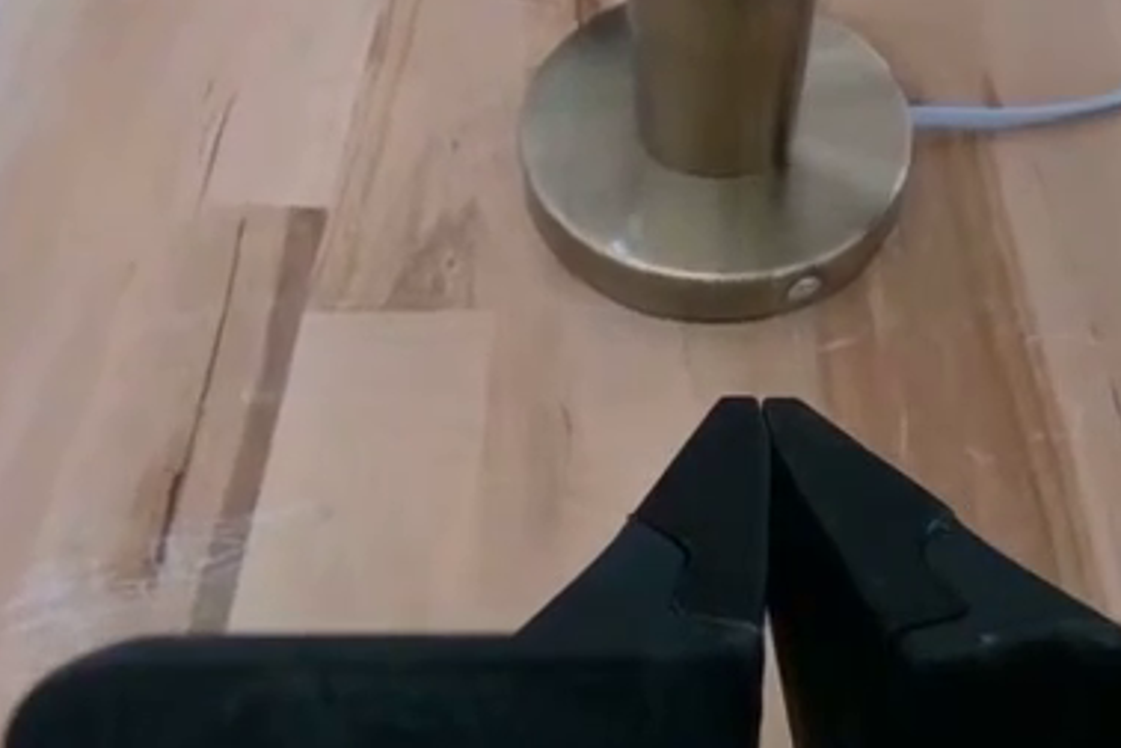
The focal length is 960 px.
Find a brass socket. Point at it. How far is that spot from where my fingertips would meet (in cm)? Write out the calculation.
Where the fingertips would meet: at (770, 450), depth ≈ 11.0 cm
Brass socket: at (725, 96), depth ≈ 20.3 cm
Ahead = object depth - fingertip depth = 20.3 - 11.0 = 9.3 cm
Right of the fingertips ≈ -0.1 cm
Down from the fingertips ≈ -5.8 cm
Distance = √(ahead² + right² + down²) = √(9.3² + (-0.1)² + (-5.8)²) = 11.0 cm
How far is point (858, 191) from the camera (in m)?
0.223
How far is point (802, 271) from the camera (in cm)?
21.4
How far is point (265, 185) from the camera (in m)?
0.247
